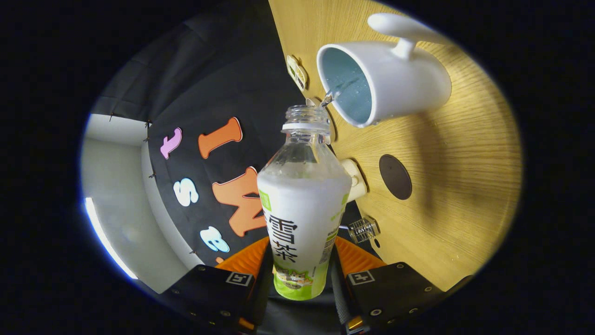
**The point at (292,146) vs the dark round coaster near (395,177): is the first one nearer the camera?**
Yes.

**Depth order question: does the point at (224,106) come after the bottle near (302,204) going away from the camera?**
Yes.

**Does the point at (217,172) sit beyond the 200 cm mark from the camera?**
No.

